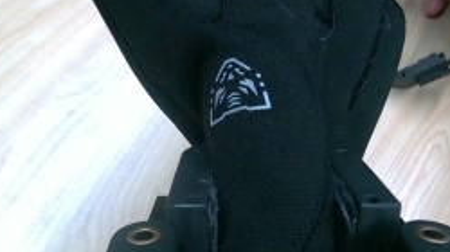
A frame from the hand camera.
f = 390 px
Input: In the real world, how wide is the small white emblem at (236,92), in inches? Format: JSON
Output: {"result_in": 0.6}
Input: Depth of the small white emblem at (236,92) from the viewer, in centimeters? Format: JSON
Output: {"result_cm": 9.6}
